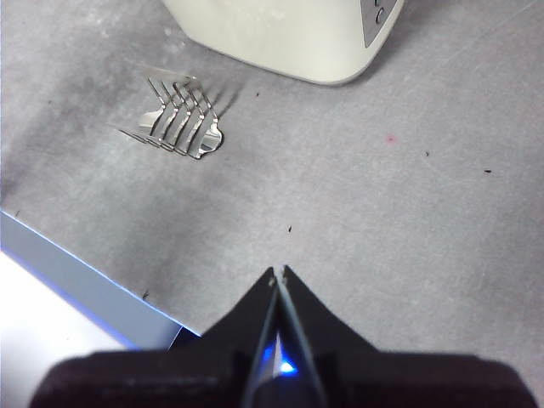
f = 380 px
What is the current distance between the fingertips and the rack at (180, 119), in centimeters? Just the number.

37.5

